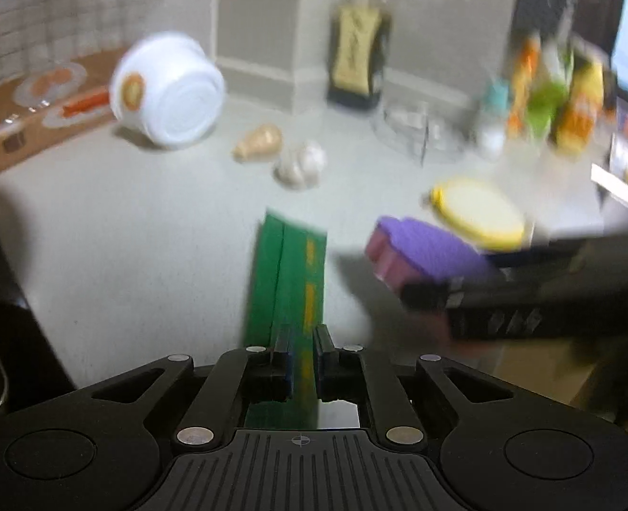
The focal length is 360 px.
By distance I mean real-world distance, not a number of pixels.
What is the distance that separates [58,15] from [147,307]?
1.394 feet

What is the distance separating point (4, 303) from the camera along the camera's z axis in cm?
19.8

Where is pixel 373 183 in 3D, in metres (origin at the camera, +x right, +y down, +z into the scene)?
(0.067, -0.080, 0.386)

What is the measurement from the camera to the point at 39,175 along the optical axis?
1.104 ft

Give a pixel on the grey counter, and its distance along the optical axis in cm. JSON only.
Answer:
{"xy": [131, 228], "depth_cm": 28.7}

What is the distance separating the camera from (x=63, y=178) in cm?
33.6

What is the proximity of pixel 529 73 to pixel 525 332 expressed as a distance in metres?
0.631

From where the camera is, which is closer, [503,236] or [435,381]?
[435,381]

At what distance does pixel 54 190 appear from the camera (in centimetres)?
31.8

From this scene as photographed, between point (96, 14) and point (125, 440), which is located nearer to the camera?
point (125, 440)

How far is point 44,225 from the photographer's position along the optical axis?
0.275 m

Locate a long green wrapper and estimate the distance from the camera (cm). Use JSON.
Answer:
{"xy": [289, 265], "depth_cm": 26.3}

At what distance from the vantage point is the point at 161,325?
0.220 meters

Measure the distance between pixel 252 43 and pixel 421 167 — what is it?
1.122 feet

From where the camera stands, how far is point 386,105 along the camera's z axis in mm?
586

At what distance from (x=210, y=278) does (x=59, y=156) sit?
0.324 m

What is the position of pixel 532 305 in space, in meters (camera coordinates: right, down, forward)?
(0.086, 0.020, 0.119)

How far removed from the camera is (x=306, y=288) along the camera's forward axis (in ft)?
0.818

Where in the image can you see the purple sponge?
[431,246]

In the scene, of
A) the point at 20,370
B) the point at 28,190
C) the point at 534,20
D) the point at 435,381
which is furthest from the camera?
the point at 534,20
